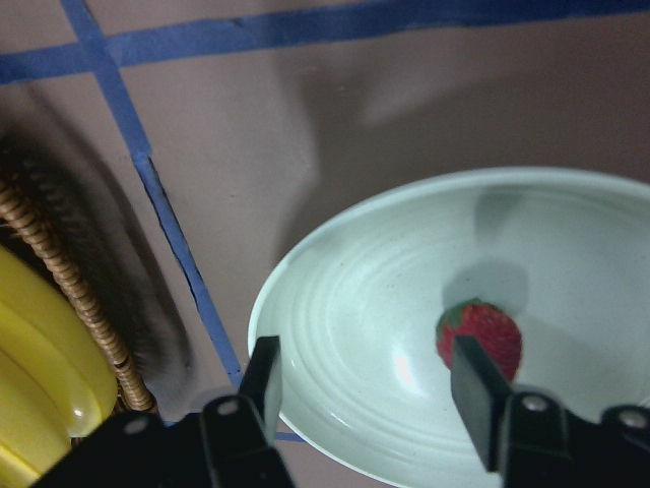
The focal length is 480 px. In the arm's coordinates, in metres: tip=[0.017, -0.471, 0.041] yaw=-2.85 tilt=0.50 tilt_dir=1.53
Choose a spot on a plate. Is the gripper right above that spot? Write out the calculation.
Plate: pixel (345, 304)
Spot straight below the gripper: (379, 282)
Error right in the image: about -0.014 m
Error up in the image: about -0.015 m
Image right, in the arm's axes = (cos(yaw), sin(yaw)) = (cos(-2.85), sin(-2.85)) = (-0.958, -0.287)
Image up, in the arm's axes = (-sin(yaw), cos(yaw)) = (0.287, -0.958)
Move = error right * image right + error up * image up = -0.014 * (-0.958, -0.287) + (-0.015) * (0.287, -0.958) = (0.009, 0.018) m
Target = tip + move = (0.017, -0.471) + (0.009, 0.018) = (0.026, -0.453) m
Length of the move = sqrt(0.009^2 + 0.018^2) = 0.02012 m
Lined up (within 0.02 m)? 0.02012 >= 0.02, so no
